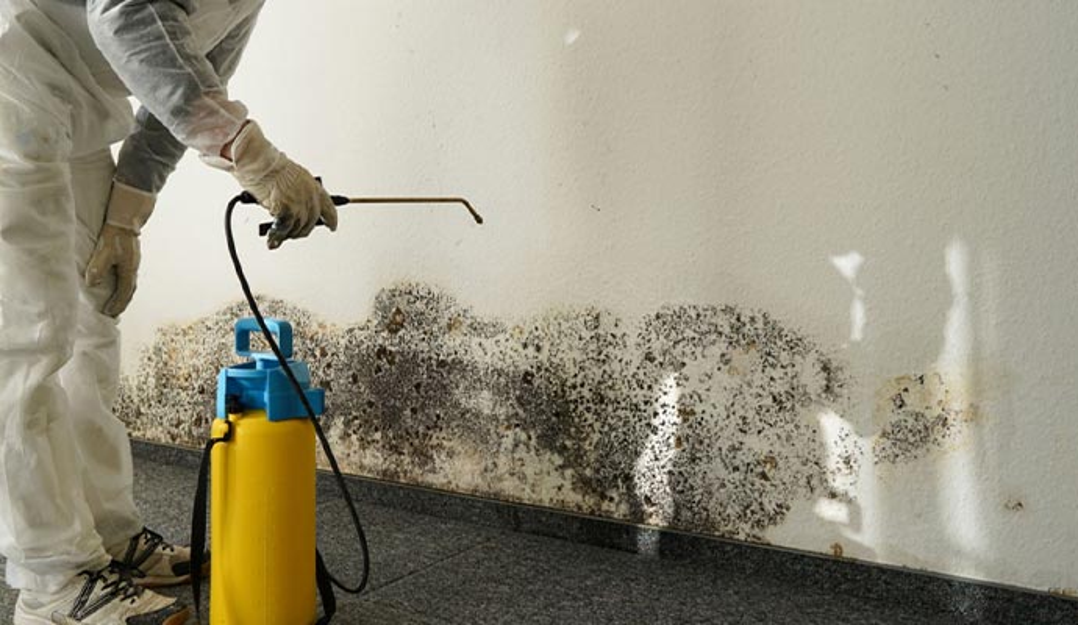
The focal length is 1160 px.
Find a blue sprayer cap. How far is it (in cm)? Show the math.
Position in the image: (266, 377)
Endpoints: (236, 322), (302, 417)
Apparent size = √((302 − 236)² + (417 − 322)²) = 116 px
Actual size ≈ 20.4 cm
Distance from the camera = focal length × actual size / apparent size = 1160 × 20.4 / 116 = 204.0 cm
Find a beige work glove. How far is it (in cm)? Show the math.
Position in the image: (121, 244)
Endpoints: (108, 314), (130, 186)
Apparent size = √((130 − 108)² + (314 − 186)²) = 130 px
Actual size ≈ 26.2 cm
Distance from the camera = focal length × actual size / apparent size = 1160 × 26.2 / 130 = 233.8 cm
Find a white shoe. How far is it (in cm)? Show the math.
Position in the image: (153, 560)
Endpoints: (111, 549), (189, 571)
Apparent size = √((189 − 111)² + (571 − 549)²) = 81 px
Actual size ≈ 16.5 cm
Distance from the camera = focal length × actual size / apparent size = 1160 × 16.5 / 81 = 236.3 cm
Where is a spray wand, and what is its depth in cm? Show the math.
Position in the image: (380, 200)
Endpoints: (239, 200), (471, 203)
Apparent size = √((471 − 239)² + (203 − 200)²) = 232 px
Actual size ≈ 42.3 cm
Distance from the camera = focal length × actual size / apparent size = 1160 × 42.3 / 232 = 211.5 cm
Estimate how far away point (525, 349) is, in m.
2.73
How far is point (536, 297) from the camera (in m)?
2.72
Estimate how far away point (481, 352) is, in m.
2.80
